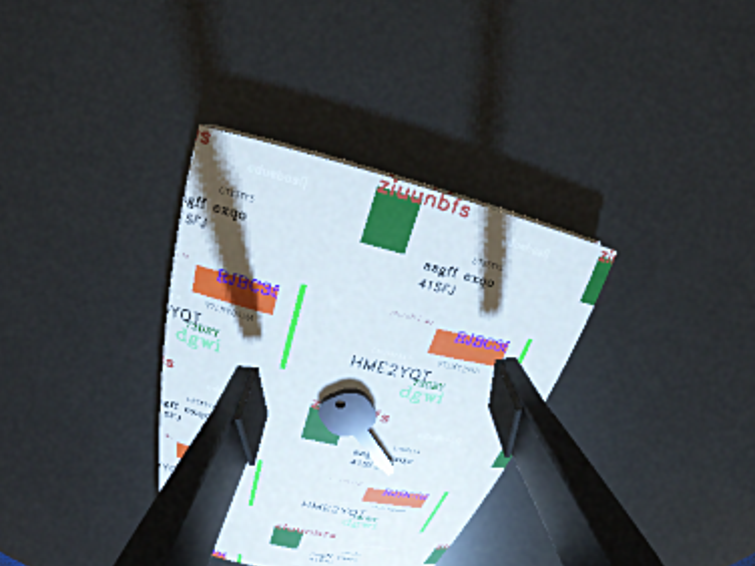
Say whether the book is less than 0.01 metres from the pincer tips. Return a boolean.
False
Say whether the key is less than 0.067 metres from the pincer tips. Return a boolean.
True
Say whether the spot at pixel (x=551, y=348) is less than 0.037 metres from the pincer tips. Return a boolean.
False
